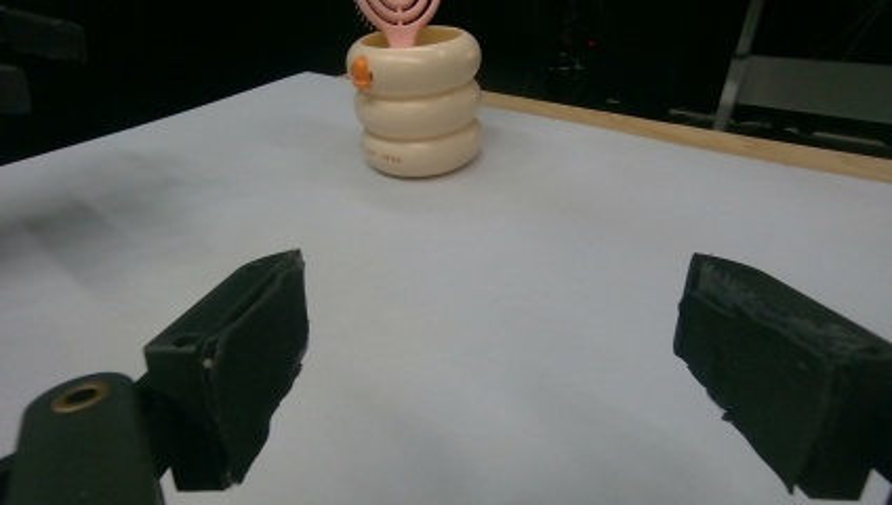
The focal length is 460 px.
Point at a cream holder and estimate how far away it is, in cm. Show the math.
Pixel: (417, 102)
Edge pixels: (412, 47), (427, 175)
Apparent size = √((427 − 412)² + (175 − 47)²) = 129 px
Physical size ≈ 9.2 cm
Distance from the camera = focal length × physical size ÷ apparent size = 460 × 9.2 ÷ 129 = 32.8 cm
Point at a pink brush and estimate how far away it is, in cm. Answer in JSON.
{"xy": [394, 22], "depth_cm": 33.9}
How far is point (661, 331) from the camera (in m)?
0.224
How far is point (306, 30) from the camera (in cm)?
97.2
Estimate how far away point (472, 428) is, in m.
0.188
